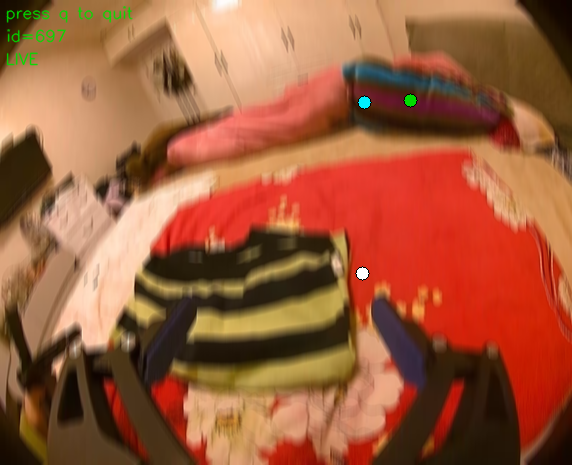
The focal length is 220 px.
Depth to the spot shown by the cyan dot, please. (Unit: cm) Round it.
Around 58 cm.
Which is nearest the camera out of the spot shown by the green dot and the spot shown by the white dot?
The spot shown by the white dot is nearer.
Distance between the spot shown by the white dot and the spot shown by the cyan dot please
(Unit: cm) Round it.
roughly 57 cm
